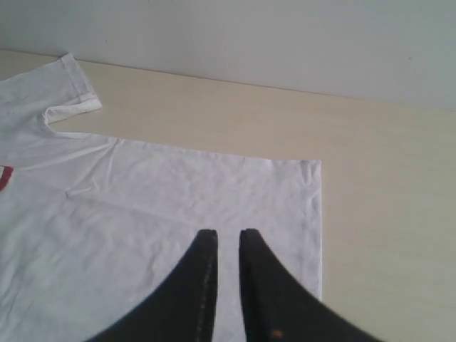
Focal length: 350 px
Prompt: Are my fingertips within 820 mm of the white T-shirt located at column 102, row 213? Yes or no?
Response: Yes

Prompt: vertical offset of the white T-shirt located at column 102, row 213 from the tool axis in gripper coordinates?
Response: Down 140 mm

